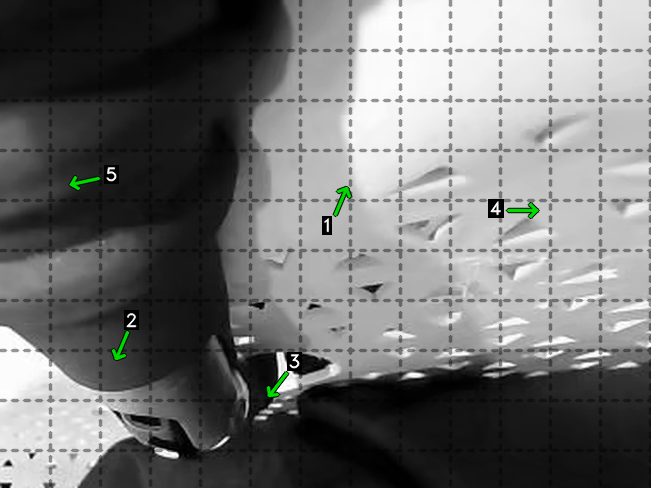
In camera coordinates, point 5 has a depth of 0.047 m.
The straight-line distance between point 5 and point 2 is 0.028 m.
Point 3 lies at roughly 0.122 m from the camera.
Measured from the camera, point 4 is 0.080 m away.
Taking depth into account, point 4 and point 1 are 0.027 m apart.
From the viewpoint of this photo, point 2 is 0.066 m away.
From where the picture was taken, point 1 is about 0.073 m away.
